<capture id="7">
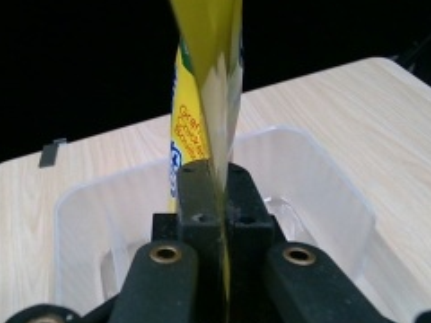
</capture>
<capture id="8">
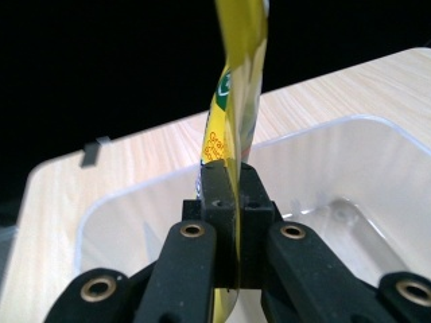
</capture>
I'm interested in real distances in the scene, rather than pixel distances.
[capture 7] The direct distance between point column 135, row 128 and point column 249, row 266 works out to 487 mm.
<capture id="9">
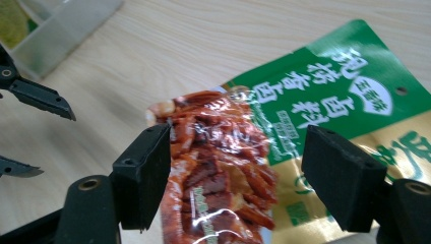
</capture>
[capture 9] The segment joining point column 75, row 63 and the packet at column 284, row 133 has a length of 308 mm.
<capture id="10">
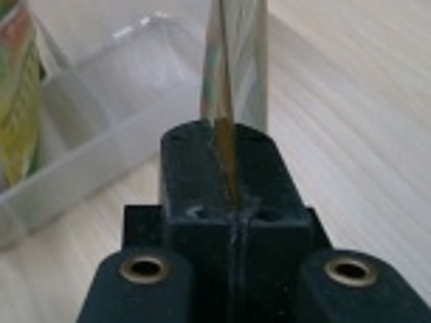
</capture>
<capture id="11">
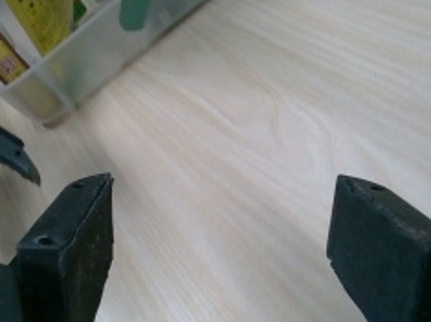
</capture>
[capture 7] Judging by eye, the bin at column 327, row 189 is 345 mm from the camera.
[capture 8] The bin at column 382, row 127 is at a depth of 220 mm.
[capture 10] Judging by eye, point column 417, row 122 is 392 mm from the camera.
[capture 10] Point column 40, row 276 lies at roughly 361 mm from the camera.
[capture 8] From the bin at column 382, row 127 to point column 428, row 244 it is 87 mm.
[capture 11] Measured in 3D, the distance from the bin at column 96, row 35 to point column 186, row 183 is 135 mm.
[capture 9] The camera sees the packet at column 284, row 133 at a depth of 180 mm.
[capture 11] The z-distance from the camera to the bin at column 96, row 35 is 281 mm.
